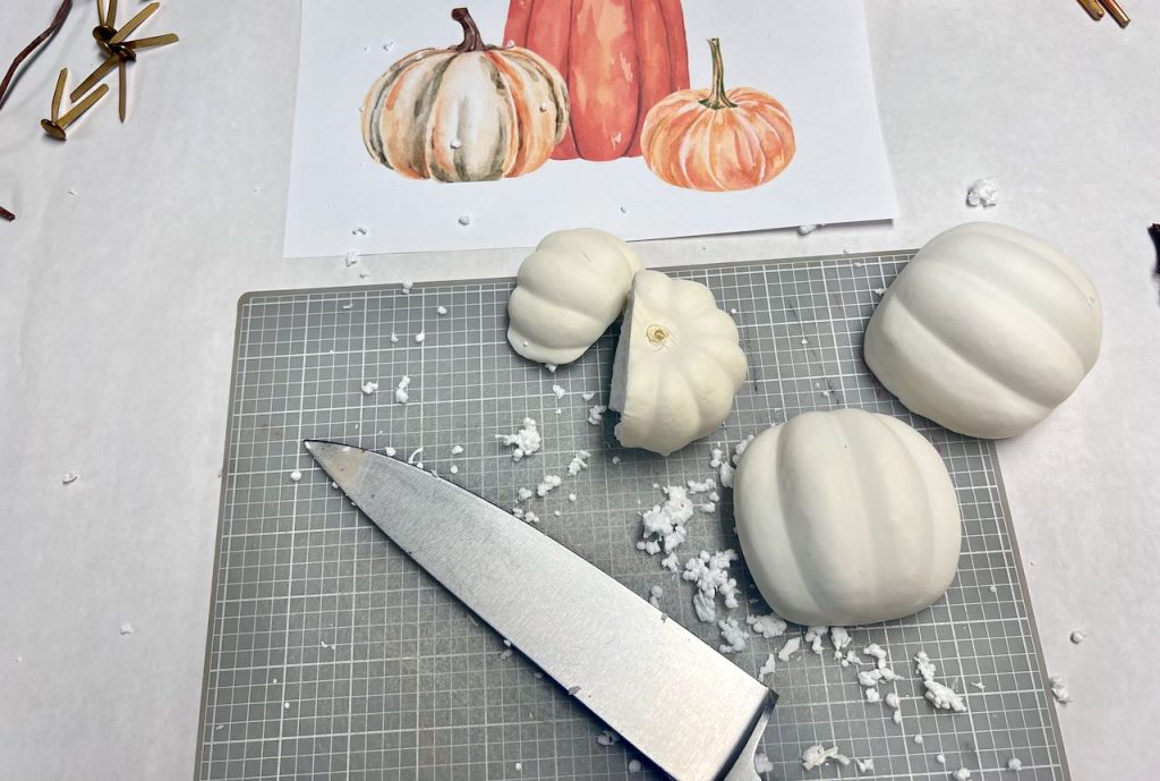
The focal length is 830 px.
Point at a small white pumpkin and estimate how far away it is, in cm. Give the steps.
Pixel: (984, 330)
Edge pixels: (867, 357), (1099, 304)
Apparent span = sqrt((1099 - 867)^2 + (357 - 304)^2) = 238 px
Actual span ≈ 9.1 cm
Depth = focal length * actual span / apparent span = 830 * 9.1 / 238 = 31.7 cm
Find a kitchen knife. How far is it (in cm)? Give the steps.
Pixel: (566, 618)
Edge pixels: (308, 440), (758, 778)
Apparent span = sqrt((758 - 308)^2 + (778 - 440)^2) = 563 px
Actual span ≈ 20.8 cm
Depth = focal length * actual span / apparent span = 830 * 20.8 / 563 = 30.7 cm
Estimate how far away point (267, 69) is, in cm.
42.4
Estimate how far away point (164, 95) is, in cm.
42.1
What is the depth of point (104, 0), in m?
0.437
